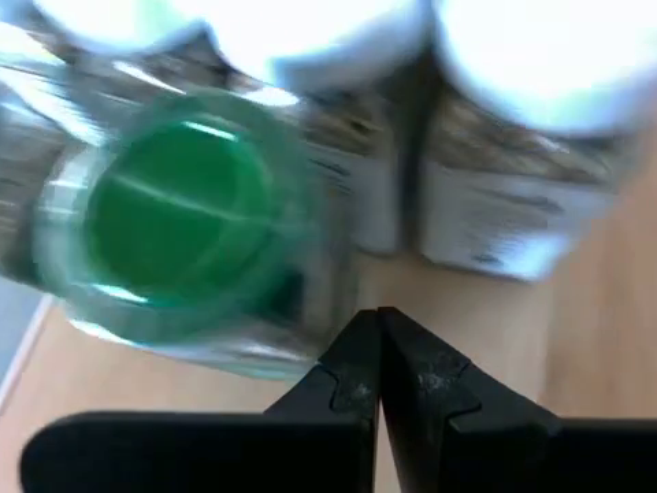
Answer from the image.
- Tell me how far into the scene point (319,110) sits, measured from the camera.
- It's 97 millimeters away.
- 100 millimeters — is point (456,22) closer than that to the camera?
- Yes
- depth of point (492,337)
- 156 millimeters from the camera.
- How far into the scene is point (594,234), counting from the camera?
- Around 208 millimeters.
- how far point (456,22) from point (319,110)
- Around 33 millimeters.
- What is the true 3D distance from point (452,56) to point (29,173)?
- It comes to 102 millimeters.
- Depth of point (29,173) minus depth of point (452,56)?
- 30 millimeters farther.
